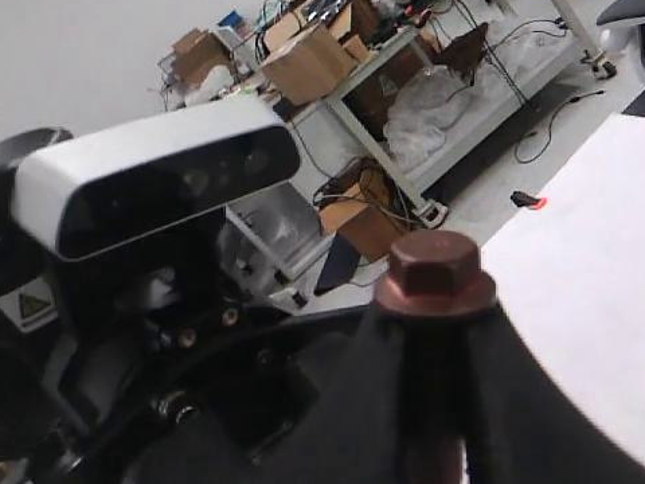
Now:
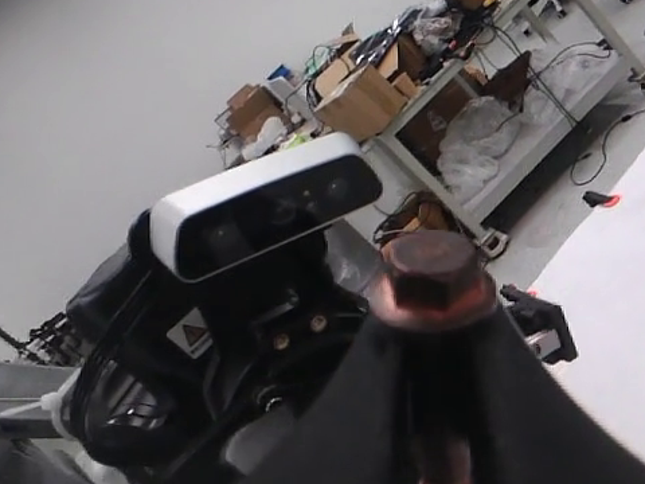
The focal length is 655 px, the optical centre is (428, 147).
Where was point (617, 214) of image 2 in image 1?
[542, 217]
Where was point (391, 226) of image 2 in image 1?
[332, 190]
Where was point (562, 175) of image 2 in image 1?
[507, 151]
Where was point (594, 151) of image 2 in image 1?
[540, 130]
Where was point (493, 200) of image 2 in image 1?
[436, 172]
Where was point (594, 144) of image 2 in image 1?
[541, 123]
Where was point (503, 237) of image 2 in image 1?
[442, 209]
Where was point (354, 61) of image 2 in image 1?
[306, 17]
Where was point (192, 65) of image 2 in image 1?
[136, 2]
